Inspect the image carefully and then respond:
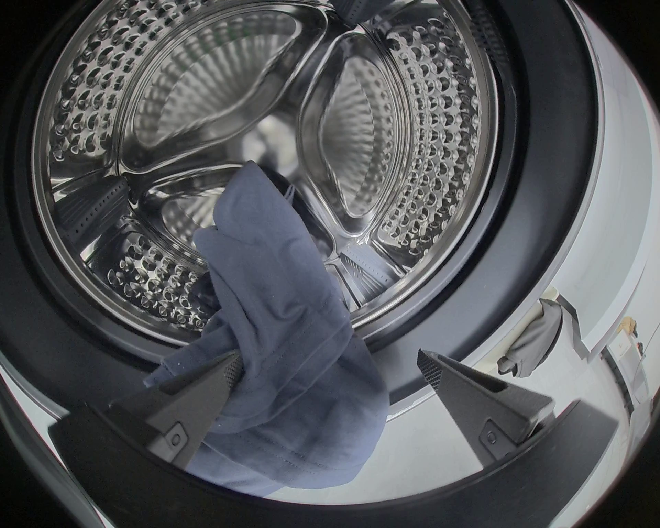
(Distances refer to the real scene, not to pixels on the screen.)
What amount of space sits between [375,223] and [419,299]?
23.4cm

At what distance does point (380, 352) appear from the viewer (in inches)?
5.21

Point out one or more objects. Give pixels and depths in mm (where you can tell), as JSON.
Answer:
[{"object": "navy garment", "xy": [288, 310]}, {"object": "dark rubber gasket", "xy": [543, 207]}, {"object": "drum", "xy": [418, 171], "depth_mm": 257}]

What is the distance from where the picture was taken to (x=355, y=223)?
348 mm

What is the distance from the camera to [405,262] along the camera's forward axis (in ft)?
0.919

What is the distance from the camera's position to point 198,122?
164 mm

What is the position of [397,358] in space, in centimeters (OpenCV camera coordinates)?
(5.2, 7.4, 12.2)

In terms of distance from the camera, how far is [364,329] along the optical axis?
0.497 feet

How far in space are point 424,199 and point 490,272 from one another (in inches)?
7.58

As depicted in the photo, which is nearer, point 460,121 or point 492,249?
point 492,249

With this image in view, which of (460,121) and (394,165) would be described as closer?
(460,121)

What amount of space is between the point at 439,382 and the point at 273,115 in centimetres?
31.3

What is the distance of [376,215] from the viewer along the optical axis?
342mm

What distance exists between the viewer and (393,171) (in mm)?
296

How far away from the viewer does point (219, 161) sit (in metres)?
0.210

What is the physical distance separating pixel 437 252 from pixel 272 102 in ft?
0.874

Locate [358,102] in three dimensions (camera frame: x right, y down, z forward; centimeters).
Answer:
(4.7, -25.9, 22.5)

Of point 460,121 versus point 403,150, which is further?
point 403,150
